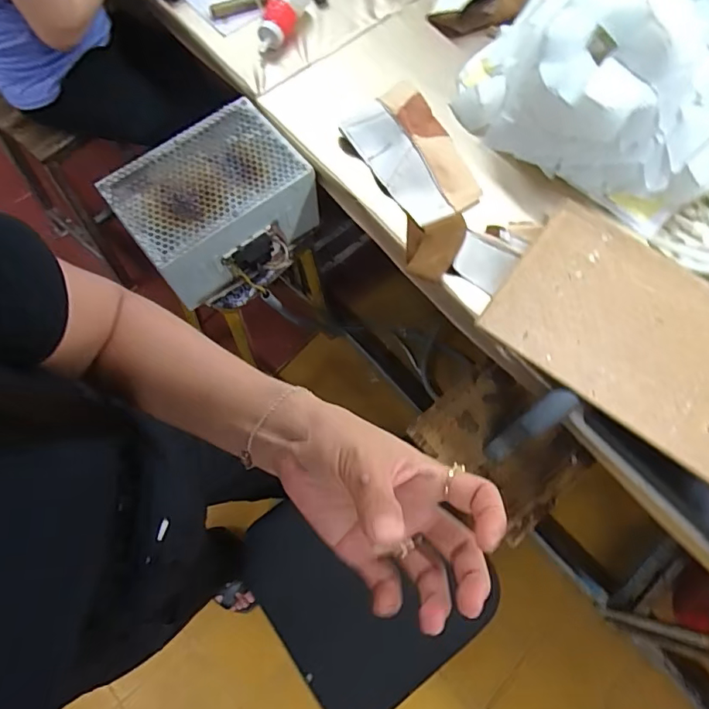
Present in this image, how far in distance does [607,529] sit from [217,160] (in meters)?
1.291

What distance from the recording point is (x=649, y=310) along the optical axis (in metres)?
0.712

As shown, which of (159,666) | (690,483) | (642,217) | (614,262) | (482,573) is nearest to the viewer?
(482,573)

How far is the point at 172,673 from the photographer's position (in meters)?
1.196

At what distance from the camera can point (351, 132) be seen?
824mm

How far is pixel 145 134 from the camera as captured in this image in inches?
42.39

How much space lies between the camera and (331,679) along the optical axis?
0.804 m

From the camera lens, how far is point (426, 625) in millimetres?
257

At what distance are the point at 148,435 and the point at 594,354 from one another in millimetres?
554

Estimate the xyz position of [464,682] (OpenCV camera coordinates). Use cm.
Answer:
(26.2, 77.8, 120.3)

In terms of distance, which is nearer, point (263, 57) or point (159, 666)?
point (263, 57)

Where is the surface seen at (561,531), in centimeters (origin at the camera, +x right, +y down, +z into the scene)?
(53.6, 45.8, 131.1)

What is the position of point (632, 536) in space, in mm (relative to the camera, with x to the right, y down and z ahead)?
(717, 467, 1305)

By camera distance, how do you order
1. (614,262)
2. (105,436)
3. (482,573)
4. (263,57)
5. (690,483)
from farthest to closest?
(263,57) → (614,262) → (690,483) → (105,436) → (482,573)

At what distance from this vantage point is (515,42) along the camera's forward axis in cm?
84.2

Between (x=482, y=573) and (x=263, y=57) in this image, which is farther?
(x=263, y=57)

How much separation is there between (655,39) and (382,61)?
0.439 metres

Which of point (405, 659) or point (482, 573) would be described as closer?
point (482, 573)

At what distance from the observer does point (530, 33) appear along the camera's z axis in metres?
0.824

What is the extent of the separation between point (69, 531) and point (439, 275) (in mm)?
575

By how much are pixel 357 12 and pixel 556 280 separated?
2.091ft

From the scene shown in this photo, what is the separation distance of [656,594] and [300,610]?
901mm

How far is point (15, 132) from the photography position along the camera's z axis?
108.7 centimetres
